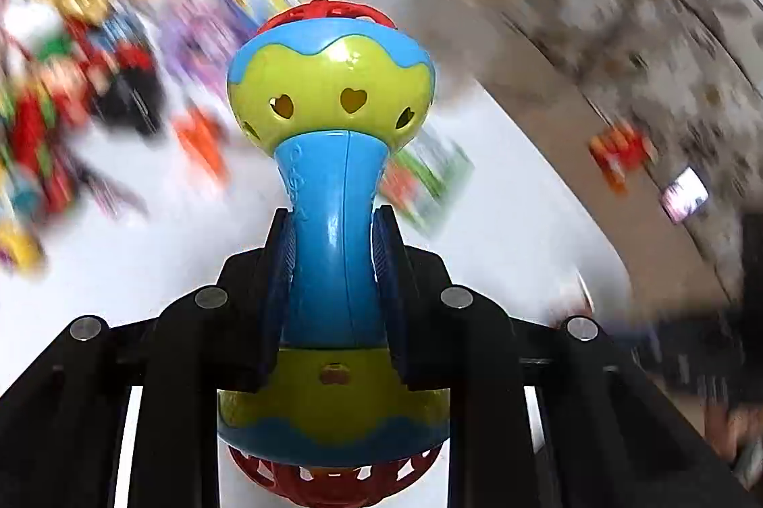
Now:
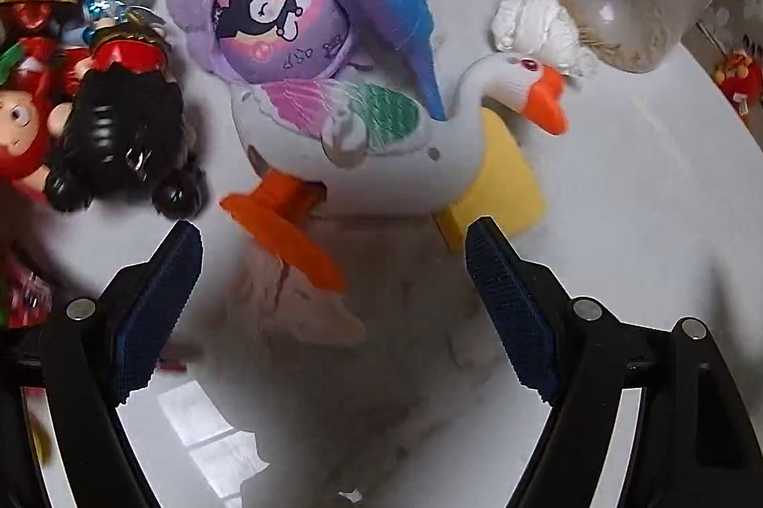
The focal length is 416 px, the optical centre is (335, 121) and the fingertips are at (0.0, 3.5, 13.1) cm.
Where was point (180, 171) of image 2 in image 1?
[158, 119]
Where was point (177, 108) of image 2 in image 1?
[158, 89]
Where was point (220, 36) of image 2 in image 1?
[182, 57]
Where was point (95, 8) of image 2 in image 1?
[113, 28]
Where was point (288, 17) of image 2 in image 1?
[218, 52]
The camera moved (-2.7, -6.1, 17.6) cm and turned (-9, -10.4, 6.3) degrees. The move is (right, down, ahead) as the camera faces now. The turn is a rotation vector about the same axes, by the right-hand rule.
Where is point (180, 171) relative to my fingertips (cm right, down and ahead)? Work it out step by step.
In image 1: (158, 119)
Lens distortion: small
With the camera's turn undone = (158, 119) rotated by (9, 10.4, -6.3) degrees = (238, 70)
Disparity in y = 70 - 171 = -101 px
Pixels from centre = 70 - 121 = -51 px
Depth = (focal length * move down - pixels from centre * move ahead) / disparity = (416 * (-6.1) - (-51) * 17.6) / (-101) = (-2537.6 - (-897.6)) / (-101) = -1640 / (-101) = 16.2 cm
Right of the camera: about -6.4 cm
Down from the camera: about 2.1 cm
From the fingertips = (right, down, depth) - fingertips = (-6.4, 2.1, 16.2) - (0.0, 3.5, 13.1) = (-6.4, -1.4, 3.1) cm
If I closed now, would that point be between the fingertips? no
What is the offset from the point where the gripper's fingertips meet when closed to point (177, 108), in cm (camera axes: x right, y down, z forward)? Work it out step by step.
In image 1: (158, 89)
Lens distortion: small
With the camera's turn undone = (158, 89) rotated by (9, 10.4, -6.3) degrees = (233, 41)
Disparity in y = 41 - 108 = -67 px
Pixels from centre = 41 - 121 = -80 px
Depth = (focal length * move down - pixels from centre * move ahead) / disparity = (416 * (-6.1) - (-80) * 17.6) / (-67) = (-2537.6 - (-1408)) / (-67) = -1129.6 / (-67) = 16.9 cm
Right of the camera: about -6.8 cm
Down from the camera: about -0.5 cm
From the fingertips = (right, down, depth) - fingertips = (-6.8, -0.5, 16.9) - (0.0, 3.5, 13.1) = (-6.8, -4.0, 3.8) cm
If I closed now, would that point be between the fingertips? no
